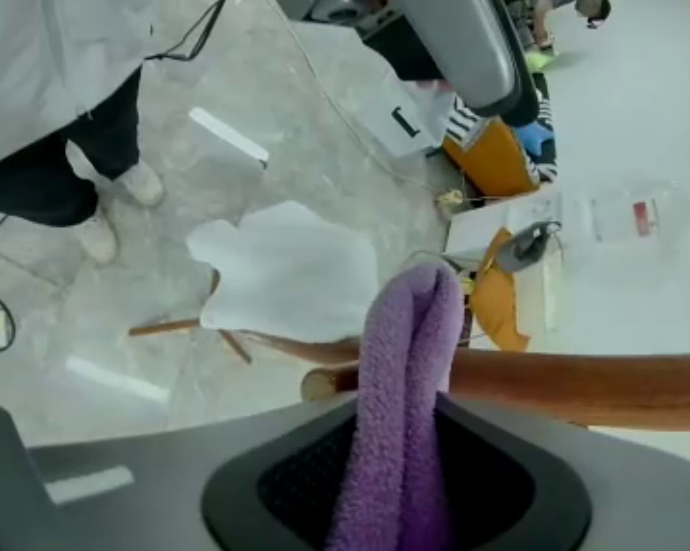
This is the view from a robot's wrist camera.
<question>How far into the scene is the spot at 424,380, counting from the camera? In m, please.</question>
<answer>0.093 meters</answer>
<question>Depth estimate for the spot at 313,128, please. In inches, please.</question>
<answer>46.9 inches</answer>
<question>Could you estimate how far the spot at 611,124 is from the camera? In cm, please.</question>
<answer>121.9 centimeters</answer>
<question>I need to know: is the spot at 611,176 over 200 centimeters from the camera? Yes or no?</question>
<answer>No</answer>
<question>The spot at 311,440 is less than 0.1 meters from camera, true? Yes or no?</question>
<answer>Yes</answer>
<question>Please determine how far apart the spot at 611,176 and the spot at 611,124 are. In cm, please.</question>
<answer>43.7 centimeters</answer>
